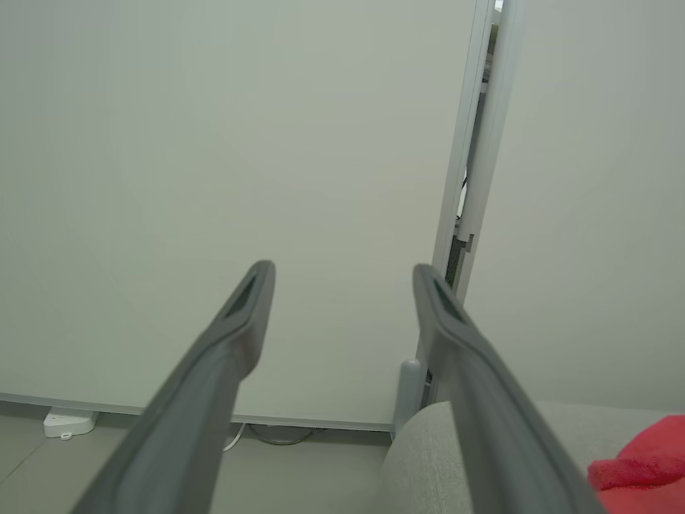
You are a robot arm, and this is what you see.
Could you estimate how far the surface at x=108, y=222 is from the camera? No need to be exact. Use a full sentence.
Measured from the camera, the surface at x=108, y=222 is 599 millimetres away.

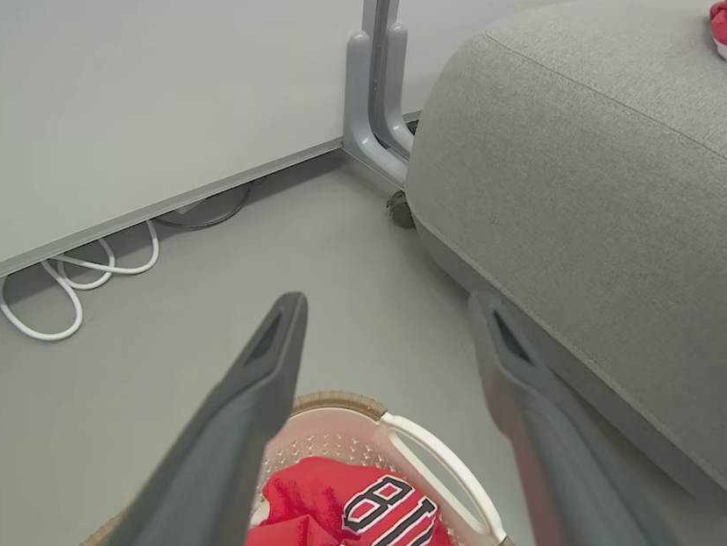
Could you estimate how far the surface at x=725, y=330 is from the camera? No need to be exact. Use a full sentence.
Measured from the camera, the surface at x=725, y=330 is 284 millimetres away.

